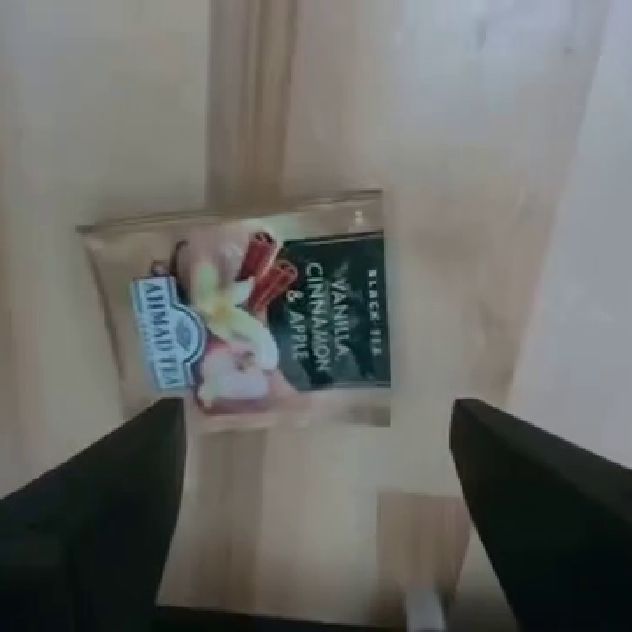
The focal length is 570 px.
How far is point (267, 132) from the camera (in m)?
0.137
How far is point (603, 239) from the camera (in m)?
0.140
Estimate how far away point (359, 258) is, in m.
0.141
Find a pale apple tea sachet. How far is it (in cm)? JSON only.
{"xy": [246, 295], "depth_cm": 14.7}
